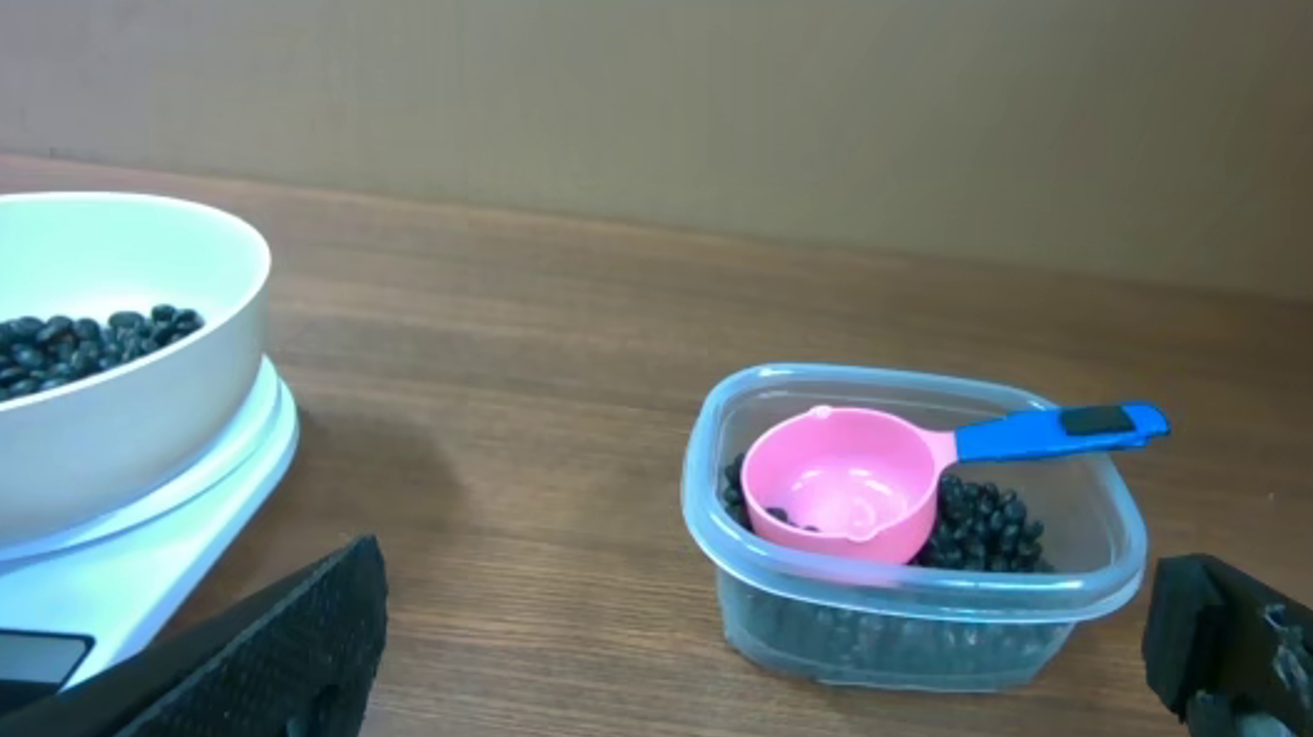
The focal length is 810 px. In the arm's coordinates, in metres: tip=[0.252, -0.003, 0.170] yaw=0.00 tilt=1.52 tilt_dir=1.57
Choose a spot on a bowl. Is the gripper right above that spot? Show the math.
Bowl: pixel (115, 397)
Spot straight below the gripper: below the picture
Error right in the picture ≈ -0.193 m
Error up in the picture ≈ 0.130 m
Picture right, in the arm's axes = (cos(yaw), sin(yaw)) = (cos(0.00), sin(0.00)) = (1.000, 0.000)
Picture up, in the arm's axes = (-sin(yaw), cos(yaw)) = (0.000, 1.000)
Move = error right * picture right + error up * picture up = -0.193 * (1.000, 0.000) + 0.130 * (0.000, 1.000) = (-0.193, 0.130) m
New position = tip + move = (0.252, -0.003) + (-0.193, 0.130) = (0.059, 0.127) m
Length of the move = sqrt((-0.193)^2 + 0.130^2) = 0.233 m
Lined up (within 0.02 m)? 0.233 >= 0.02, so no
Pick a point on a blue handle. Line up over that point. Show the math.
Blue handle: pixel (1057, 434)
Spot straight below the gripper: below the picture
Error right in the picture ≈ 0.115 m
Error up in the picture ≈ 0.176 m
Picture right, in the arm's axes = (cos(yaw), sin(yaw)) = (cos(0.00), sin(0.00)) = (1.000, 0.000)
Picture up, in the arm's axes = (-sin(yaw), cos(yaw)) = (0.000, 1.000)
Move = error right * picture right + error up * picture up = 0.115 * (1.000, 0.000) + 0.176 * (0.000, 1.000) = (0.115, 0.176) m
New position = tip + move = (0.252, -0.003) + (0.115, 0.176) = (0.367, 0.173) m
Length of the move = sqrt(0.115^2 + 0.176^2) = 0.210 m
Lined up to begin with (within 0.02 m)? 0.210 >= 0.02, so no
